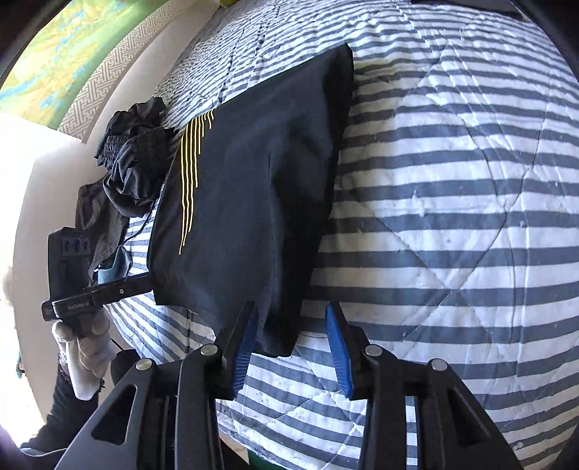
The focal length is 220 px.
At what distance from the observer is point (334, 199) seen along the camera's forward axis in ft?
0.466

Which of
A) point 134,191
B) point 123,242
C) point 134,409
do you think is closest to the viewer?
point 134,409

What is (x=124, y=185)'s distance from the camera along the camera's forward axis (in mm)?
290

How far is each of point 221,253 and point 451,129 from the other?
0.193m

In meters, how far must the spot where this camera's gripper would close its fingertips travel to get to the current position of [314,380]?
0.051

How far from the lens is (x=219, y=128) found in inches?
7.68

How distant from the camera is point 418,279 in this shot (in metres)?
0.105

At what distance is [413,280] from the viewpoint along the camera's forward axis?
0.351 feet

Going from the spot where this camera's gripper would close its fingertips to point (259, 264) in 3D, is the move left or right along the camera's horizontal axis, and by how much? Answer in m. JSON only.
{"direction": "left", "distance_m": 0.024}

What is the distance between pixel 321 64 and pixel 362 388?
19.9 centimetres

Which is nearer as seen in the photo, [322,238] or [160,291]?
[322,238]

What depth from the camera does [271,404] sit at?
5.76 inches

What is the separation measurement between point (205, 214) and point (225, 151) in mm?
62

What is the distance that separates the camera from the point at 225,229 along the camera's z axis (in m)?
0.178

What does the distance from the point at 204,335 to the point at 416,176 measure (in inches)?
8.82

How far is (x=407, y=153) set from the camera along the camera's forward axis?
0.375 feet

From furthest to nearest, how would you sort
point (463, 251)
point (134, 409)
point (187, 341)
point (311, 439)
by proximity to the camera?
1. point (187, 341)
2. point (311, 439)
3. point (463, 251)
4. point (134, 409)

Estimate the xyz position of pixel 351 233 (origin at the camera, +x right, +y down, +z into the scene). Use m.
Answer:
(0.036, -0.012, 0.132)

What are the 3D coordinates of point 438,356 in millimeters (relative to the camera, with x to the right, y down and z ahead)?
(79, 56, 92)

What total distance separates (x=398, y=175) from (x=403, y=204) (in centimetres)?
1.9

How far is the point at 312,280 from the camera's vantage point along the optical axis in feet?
0.470

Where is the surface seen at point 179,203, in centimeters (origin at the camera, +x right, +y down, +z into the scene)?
(-12.6, -5.6, 22.6)

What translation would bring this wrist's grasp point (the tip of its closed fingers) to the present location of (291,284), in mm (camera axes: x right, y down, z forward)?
(-1, -18, 3)

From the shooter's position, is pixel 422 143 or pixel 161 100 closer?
pixel 422 143

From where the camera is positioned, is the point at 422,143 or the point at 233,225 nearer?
the point at 422,143

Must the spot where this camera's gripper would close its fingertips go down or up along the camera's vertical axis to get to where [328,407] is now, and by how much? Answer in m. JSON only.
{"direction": "down", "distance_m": 0.066}

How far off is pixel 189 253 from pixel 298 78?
0.186 m
